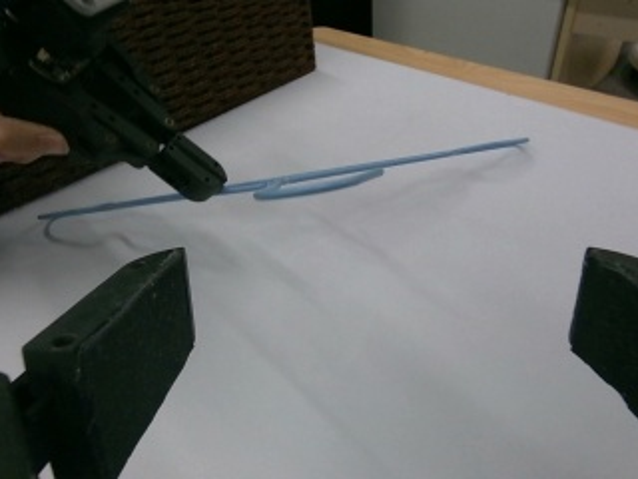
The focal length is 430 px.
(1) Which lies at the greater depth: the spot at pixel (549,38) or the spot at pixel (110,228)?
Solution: the spot at pixel (549,38)
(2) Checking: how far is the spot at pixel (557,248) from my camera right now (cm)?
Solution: 26.4 centimetres
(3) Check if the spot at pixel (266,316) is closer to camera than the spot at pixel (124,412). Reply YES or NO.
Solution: NO
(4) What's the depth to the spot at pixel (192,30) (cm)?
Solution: 40.3 centimetres
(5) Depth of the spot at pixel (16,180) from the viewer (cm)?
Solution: 36.4 centimetres
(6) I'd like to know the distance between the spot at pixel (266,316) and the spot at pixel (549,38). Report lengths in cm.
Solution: 141.3 centimetres
